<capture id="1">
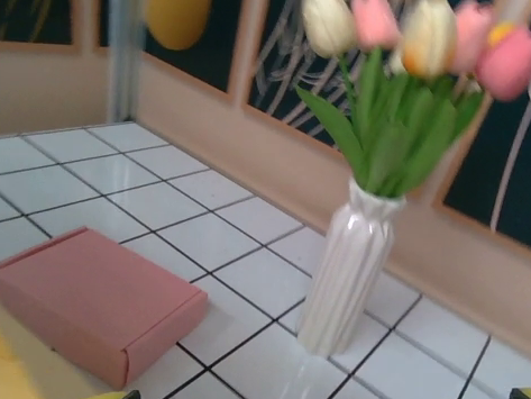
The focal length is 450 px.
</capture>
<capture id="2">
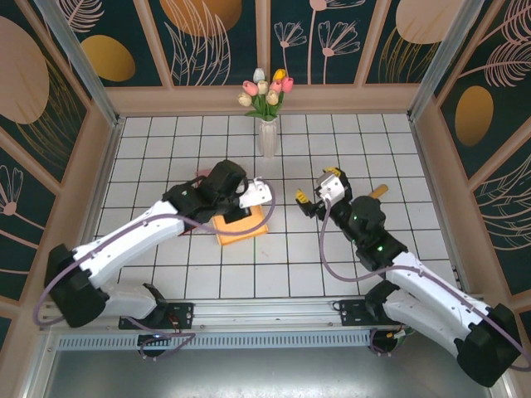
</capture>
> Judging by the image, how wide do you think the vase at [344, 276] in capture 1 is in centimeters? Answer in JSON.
{"estimate_cm": 5.5}
